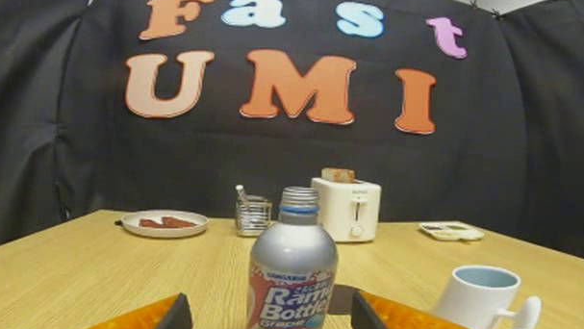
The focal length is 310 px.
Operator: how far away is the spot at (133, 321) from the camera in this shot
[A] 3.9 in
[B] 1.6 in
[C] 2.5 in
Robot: A
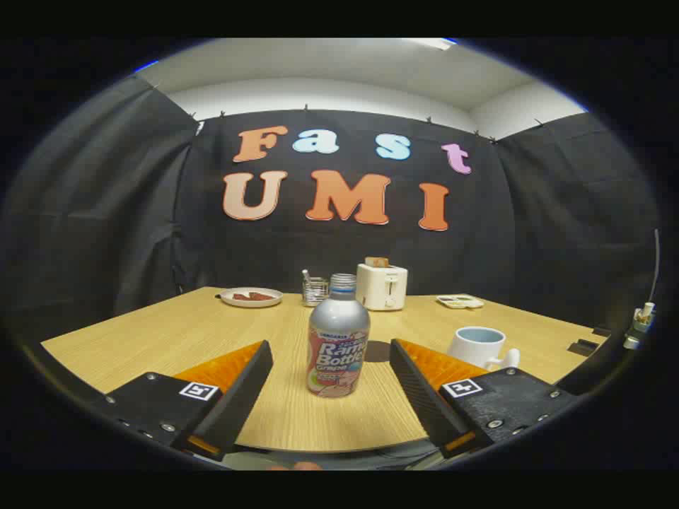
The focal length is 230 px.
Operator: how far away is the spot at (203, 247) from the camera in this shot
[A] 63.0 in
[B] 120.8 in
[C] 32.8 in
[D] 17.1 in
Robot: C
